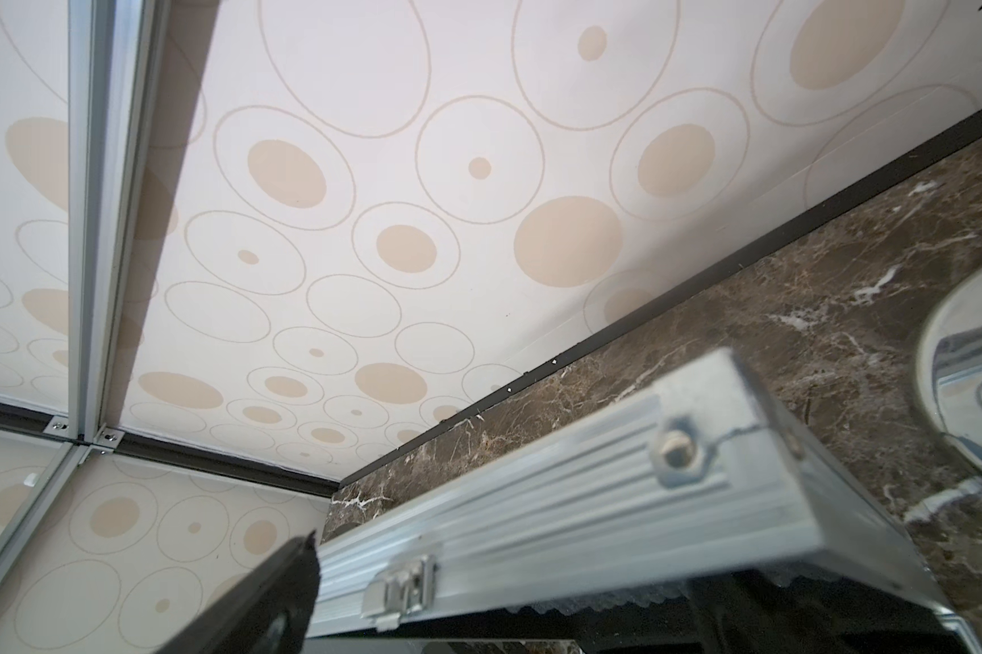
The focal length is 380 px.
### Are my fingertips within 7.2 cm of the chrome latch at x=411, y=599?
Yes

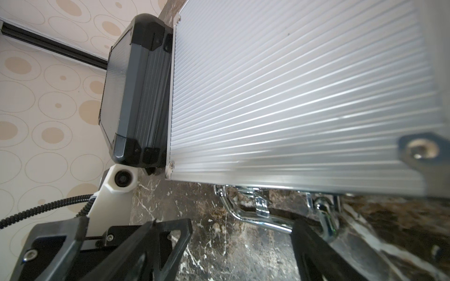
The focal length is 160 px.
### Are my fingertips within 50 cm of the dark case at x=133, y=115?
Yes

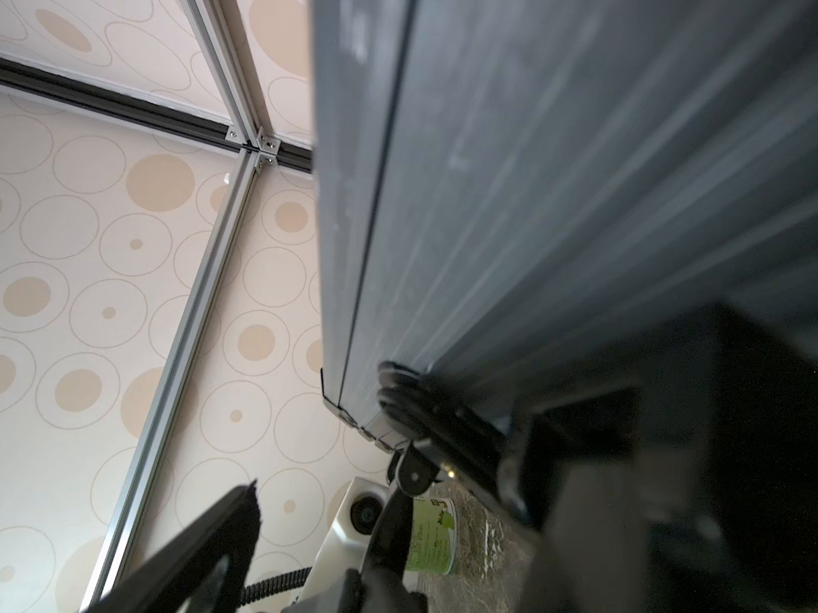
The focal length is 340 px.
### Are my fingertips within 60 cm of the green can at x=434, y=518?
Yes

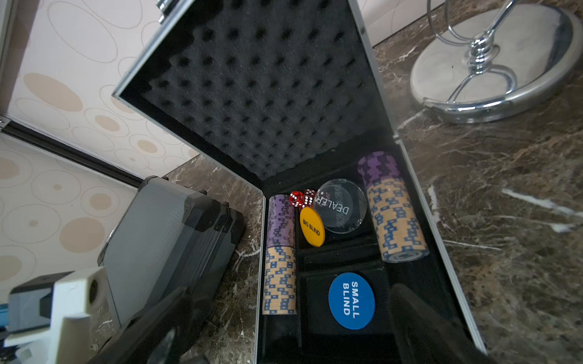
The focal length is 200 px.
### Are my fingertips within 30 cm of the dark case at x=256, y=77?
Yes

